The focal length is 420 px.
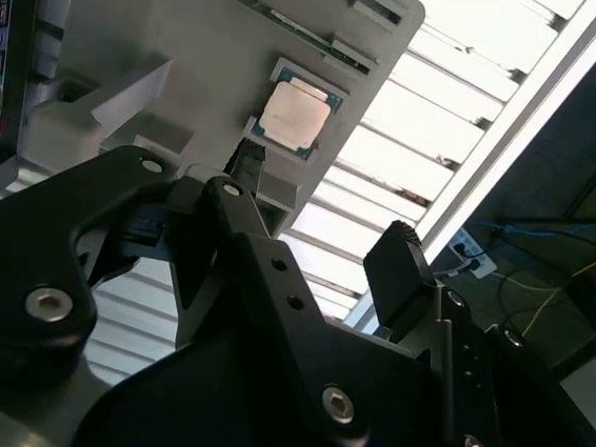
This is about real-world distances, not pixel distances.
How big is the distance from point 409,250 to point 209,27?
0.751 ft

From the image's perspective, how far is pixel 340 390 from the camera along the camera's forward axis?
67 millimetres

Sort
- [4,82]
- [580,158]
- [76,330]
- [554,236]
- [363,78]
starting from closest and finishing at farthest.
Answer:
[76,330]
[363,78]
[4,82]
[580,158]
[554,236]

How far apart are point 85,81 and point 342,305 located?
306 mm

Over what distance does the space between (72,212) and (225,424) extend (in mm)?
50

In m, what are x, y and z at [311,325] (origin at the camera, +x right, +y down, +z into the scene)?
(0.002, 0.019, 0.077)

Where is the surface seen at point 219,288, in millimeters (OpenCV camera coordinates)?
(-18, 15, 94)

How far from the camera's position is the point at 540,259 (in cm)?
133.9

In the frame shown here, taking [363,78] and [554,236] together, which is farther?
[554,236]

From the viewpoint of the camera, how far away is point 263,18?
0.925ft

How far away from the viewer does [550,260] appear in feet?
4.414

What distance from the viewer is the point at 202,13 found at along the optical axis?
0.282 meters

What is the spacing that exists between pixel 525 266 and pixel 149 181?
1482 millimetres

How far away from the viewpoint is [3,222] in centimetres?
7.1

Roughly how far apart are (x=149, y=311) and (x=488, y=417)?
41.9cm

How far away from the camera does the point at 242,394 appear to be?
0.225 feet

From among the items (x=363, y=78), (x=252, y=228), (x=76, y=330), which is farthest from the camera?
(x=363, y=78)

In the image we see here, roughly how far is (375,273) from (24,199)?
0.109 metres

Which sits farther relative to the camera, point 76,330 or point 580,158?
point 580,158

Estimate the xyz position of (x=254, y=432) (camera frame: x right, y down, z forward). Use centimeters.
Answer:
(-0.7, 3.2, 6.4)

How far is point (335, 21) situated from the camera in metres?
0.281

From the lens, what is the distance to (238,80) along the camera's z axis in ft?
1.000

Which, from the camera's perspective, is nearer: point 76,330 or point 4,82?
point 76,330
